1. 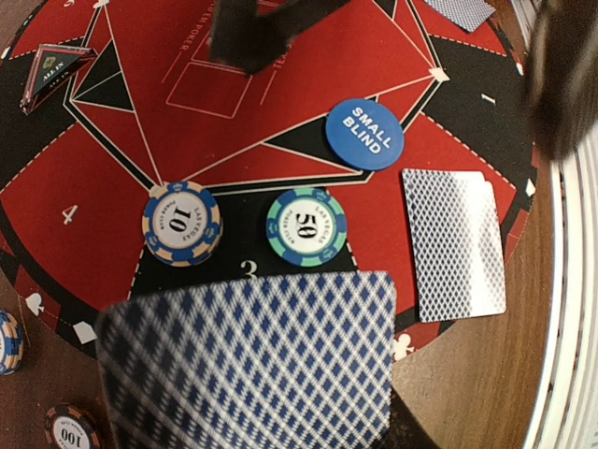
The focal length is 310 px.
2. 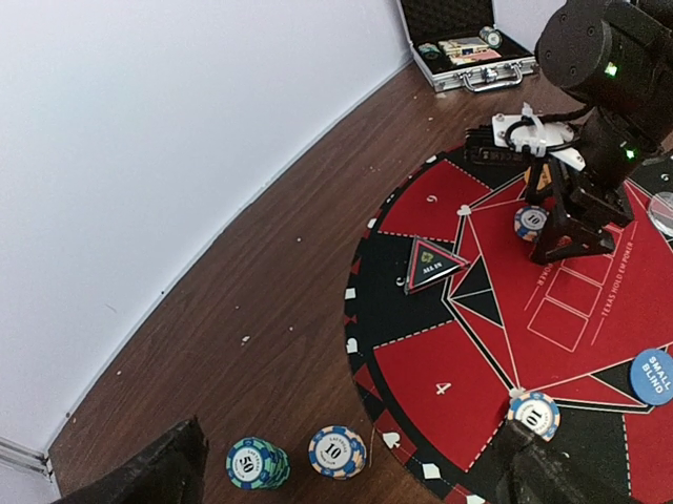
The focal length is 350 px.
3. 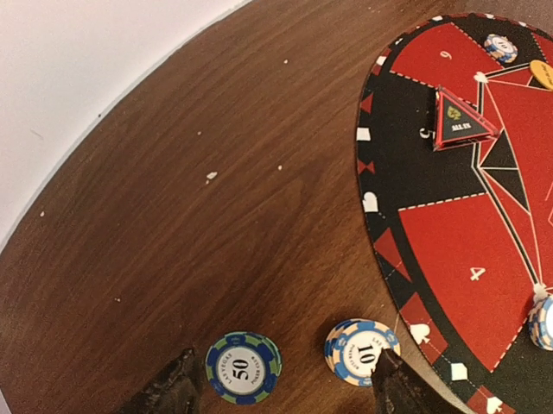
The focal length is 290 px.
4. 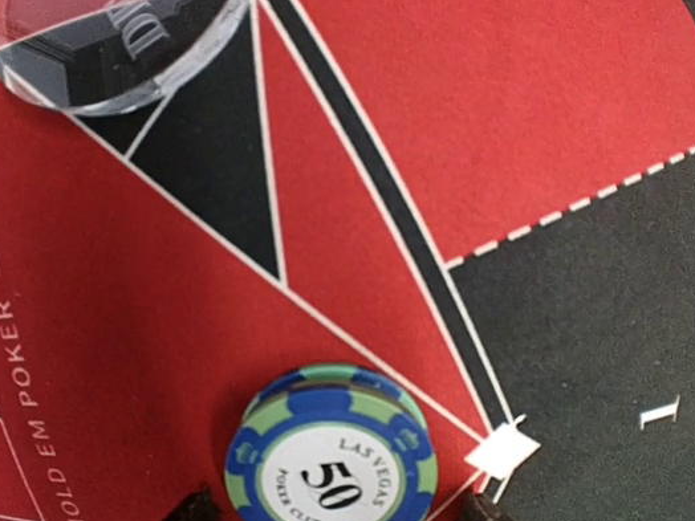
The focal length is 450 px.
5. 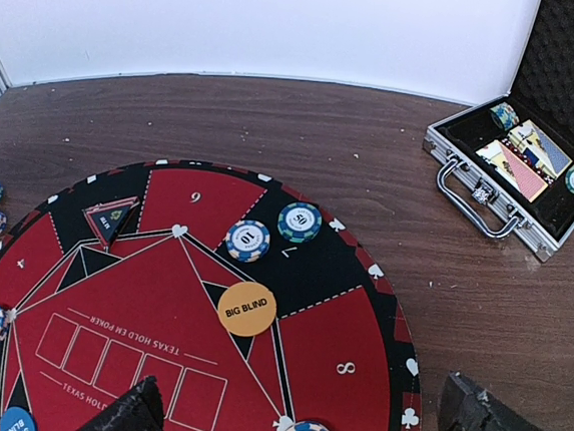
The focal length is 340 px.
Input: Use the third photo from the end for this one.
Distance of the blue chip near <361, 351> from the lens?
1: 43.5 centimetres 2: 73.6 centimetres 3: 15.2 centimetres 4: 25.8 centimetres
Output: 3
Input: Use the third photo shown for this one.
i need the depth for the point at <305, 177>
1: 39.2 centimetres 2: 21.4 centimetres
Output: 2
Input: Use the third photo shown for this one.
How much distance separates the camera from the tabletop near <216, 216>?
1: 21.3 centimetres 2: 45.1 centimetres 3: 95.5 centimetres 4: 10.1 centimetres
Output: 1
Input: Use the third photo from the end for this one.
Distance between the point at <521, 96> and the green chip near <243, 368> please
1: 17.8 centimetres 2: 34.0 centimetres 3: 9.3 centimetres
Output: 2
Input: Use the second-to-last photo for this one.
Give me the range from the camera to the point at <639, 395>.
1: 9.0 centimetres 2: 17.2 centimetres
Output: 1
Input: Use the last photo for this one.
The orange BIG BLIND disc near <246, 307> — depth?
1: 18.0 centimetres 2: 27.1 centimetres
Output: 2
